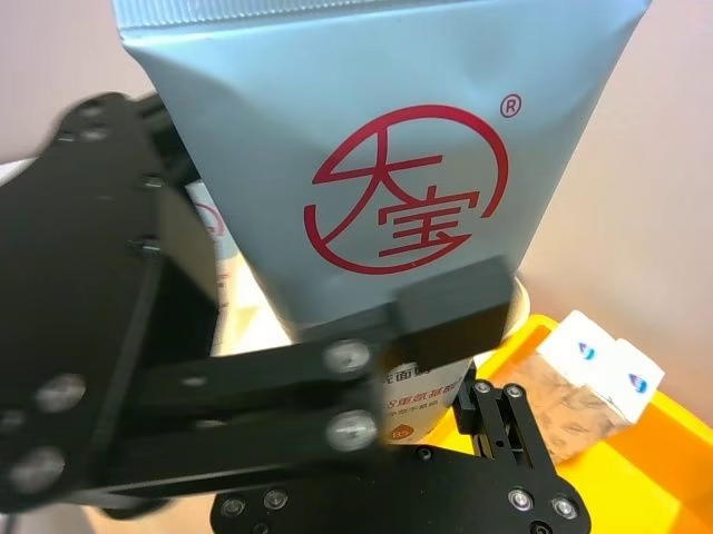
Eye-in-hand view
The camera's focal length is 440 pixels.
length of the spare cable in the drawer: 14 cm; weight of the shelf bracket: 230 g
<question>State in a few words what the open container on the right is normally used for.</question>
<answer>Holding or storing items</answer>
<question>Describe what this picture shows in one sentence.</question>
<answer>A black gripper is in front of a pale-blue squeeze tube with a red logo, with a yellow bin holding small packets on the right.</answer>
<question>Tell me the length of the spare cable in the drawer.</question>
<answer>The spare cable in the drawer is 14 cm long.</answer>
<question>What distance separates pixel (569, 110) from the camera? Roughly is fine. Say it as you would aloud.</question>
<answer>three inches</answer>
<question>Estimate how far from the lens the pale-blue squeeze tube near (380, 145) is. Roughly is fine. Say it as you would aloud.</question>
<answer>three inches</answer>
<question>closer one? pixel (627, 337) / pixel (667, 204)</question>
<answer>pixel (667, 204)</answer>
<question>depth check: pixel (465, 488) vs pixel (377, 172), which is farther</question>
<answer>pixel (465, 488)</answer>
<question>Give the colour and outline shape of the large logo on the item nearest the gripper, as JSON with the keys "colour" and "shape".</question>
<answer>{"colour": "red", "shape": "circle"}</answer>
